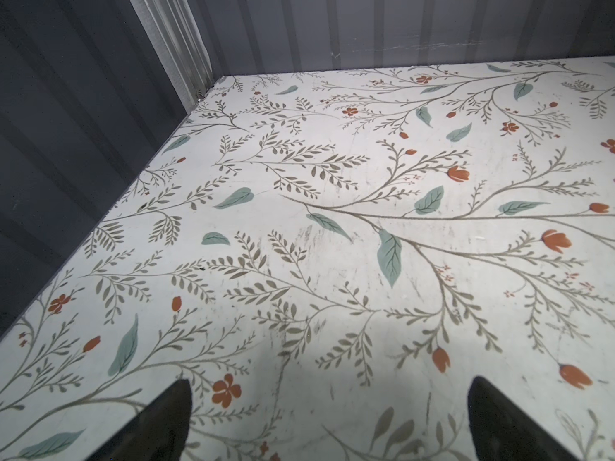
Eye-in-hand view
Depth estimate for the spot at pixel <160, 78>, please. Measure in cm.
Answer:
39.9 cm
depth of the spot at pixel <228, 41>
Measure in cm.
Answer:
40.5 cm
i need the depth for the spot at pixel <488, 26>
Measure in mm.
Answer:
313 mm
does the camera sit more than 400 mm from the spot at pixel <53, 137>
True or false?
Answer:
false
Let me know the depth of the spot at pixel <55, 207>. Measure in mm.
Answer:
284 mm
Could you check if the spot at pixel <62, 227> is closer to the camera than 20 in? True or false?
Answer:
true
